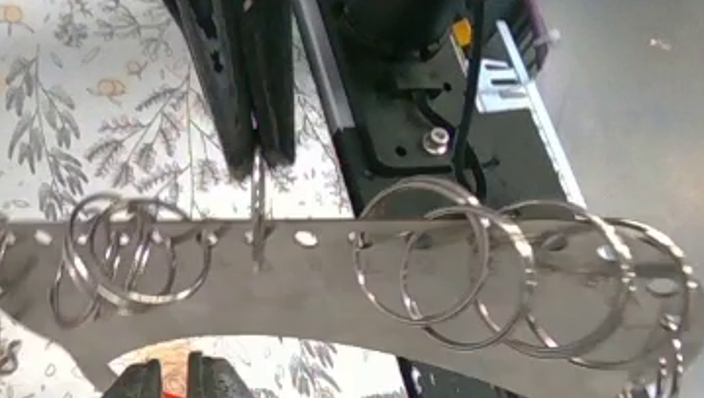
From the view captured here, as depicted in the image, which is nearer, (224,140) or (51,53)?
(224,140)

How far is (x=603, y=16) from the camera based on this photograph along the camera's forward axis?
57.7 centimetres

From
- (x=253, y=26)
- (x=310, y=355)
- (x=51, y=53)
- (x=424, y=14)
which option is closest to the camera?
(x=253, y=26)

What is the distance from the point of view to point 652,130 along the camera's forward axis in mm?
539

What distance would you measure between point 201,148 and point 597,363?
1.010ft

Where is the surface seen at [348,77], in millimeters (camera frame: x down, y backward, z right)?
(-65, -471, -5)

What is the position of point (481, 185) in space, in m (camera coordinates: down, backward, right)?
(-0.006, -0.458, 0.064)

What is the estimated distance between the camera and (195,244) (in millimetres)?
144

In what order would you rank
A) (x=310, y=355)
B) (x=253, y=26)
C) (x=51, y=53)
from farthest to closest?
(x=51, y=53), (x=310, y=355), (x=253, y=26)

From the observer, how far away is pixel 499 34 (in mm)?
541

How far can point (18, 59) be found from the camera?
416 mm

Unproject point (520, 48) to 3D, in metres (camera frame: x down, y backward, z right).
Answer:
(-0.089, -0.540, 0.096)

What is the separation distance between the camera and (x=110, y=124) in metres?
0.416

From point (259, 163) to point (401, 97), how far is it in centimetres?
33.6

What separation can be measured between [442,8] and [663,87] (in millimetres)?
175

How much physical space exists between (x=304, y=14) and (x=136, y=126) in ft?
0.421

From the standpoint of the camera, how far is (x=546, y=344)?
5.76 inches

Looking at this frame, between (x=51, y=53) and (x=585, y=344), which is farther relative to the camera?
(x=51, y=53)

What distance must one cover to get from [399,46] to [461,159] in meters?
0.071

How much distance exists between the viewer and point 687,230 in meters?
0.507

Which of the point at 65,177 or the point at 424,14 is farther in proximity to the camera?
the point at 424,14

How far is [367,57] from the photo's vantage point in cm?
48.1

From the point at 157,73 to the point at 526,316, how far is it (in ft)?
1.106
